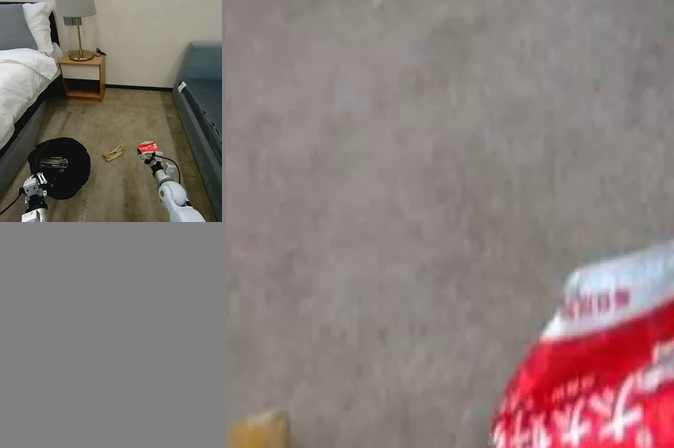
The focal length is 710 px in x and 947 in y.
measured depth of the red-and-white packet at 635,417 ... 35.2cm
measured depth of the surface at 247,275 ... 48.7cm
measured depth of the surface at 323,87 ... 61.5cm
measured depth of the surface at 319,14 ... 69.4cm
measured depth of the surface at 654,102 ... 52.2cm
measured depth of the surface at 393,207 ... 50.5cm
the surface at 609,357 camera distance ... 35.1cm
